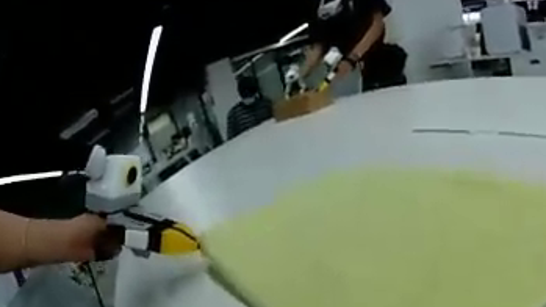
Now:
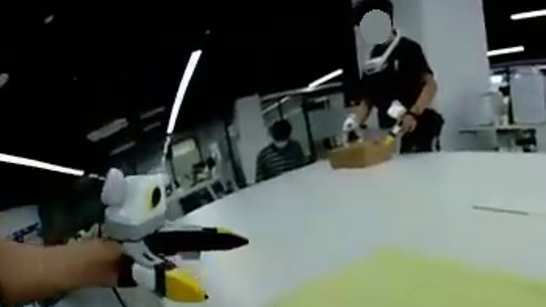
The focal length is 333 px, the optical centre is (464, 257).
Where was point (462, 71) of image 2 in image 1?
[432, 9]
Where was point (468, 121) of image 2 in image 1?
[439, 55]
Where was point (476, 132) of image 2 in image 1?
[449, 65]
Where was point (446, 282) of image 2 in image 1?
[344, 211]
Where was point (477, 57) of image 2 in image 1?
out of view
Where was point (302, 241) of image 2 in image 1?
[239, 192]
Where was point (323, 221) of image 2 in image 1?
[263, 168]
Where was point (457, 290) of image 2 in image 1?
[350, 219]
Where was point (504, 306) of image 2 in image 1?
[394, 232]
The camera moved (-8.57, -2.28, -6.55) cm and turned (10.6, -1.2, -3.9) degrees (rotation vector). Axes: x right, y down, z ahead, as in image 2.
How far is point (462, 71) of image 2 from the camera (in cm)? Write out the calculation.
In image 1: (432, 9)
Lens distortion: too large to triangulate
Estimated depth: about 299.4 cm
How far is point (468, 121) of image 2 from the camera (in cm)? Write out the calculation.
In image 1: (439, 55)
Lens distortion: too large to triangulate
Estimated depth: about 299.8 cm
